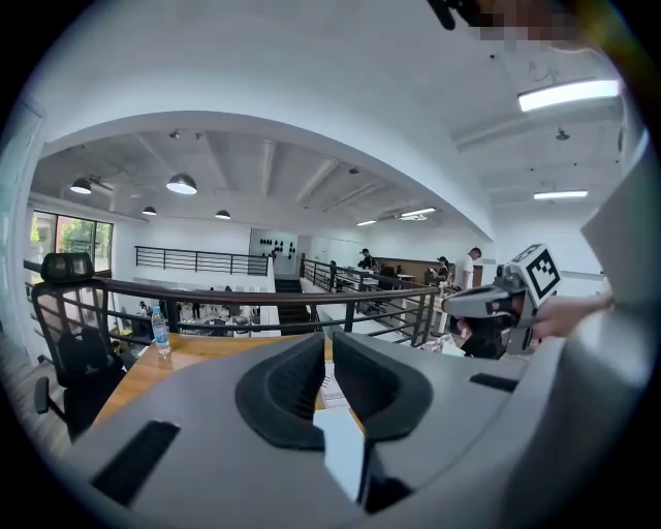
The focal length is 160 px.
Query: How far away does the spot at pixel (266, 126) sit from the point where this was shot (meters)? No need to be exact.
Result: 0.85 m
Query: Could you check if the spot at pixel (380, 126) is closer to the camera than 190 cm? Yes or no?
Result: Yes
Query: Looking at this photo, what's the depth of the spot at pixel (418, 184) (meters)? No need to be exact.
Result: 1.46 m
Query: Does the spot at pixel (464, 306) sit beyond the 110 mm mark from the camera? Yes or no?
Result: Yes
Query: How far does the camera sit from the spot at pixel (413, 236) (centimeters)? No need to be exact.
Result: 604 cm
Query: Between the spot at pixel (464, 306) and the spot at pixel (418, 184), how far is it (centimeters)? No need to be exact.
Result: 174 cm
